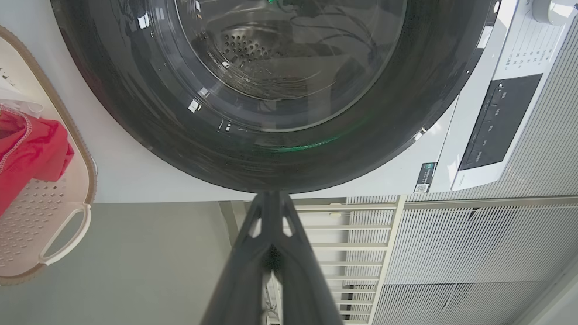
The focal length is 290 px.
The camera sees the surface at (x=287, y=12) at a depth of 366 millimeters.
Judging by eye, the surface at (x=278, y=169) is 426 millimeters from the camera.
The camera sees the surface at (x=21, y=62) at a depth of 336 millimeters.
The distance from the camera to the surface at (x=489, y=107) is 414 millimeters.
In this image, the depth of the surface at (x=253, y=64) is roughly 401 millimeters.
